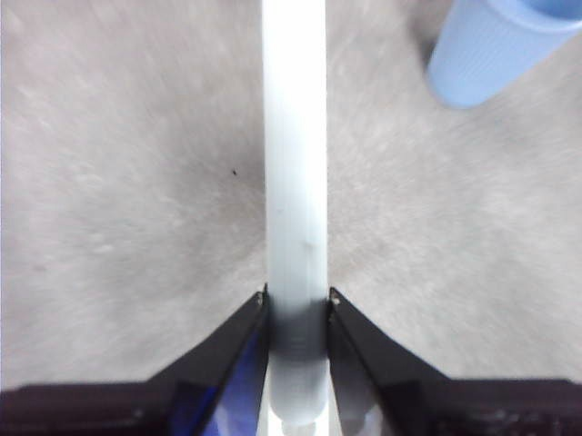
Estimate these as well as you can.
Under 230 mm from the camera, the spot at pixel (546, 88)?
no

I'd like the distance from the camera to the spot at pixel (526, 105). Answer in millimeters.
I'd estimate 349 mm.

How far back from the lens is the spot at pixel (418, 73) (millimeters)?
Looks like 350 mm.

